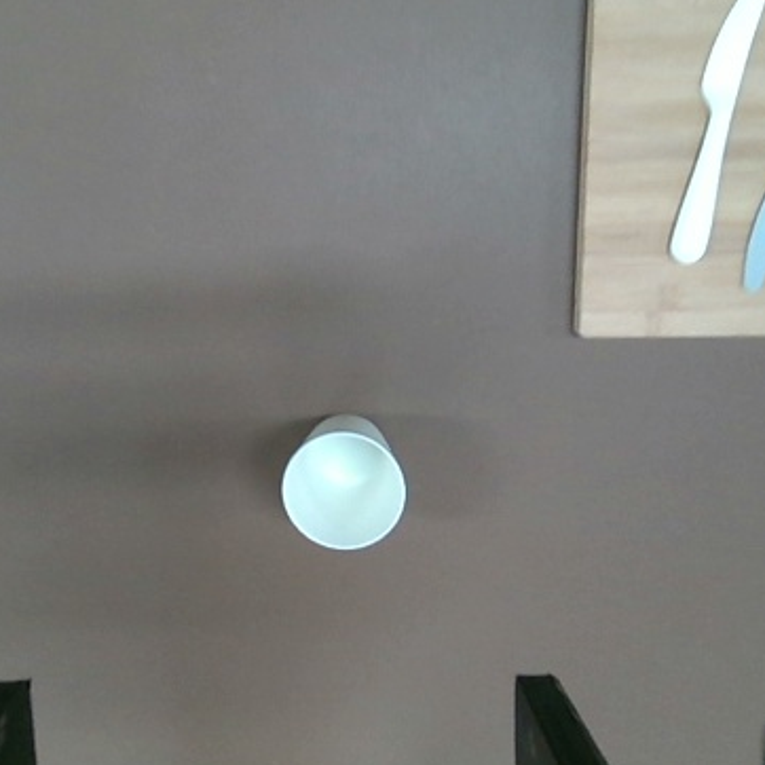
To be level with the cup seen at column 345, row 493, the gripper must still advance 0.385 m.
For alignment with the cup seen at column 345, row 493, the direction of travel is right.
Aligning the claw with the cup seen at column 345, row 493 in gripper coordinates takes 0.026 m right and 0.053 m down.
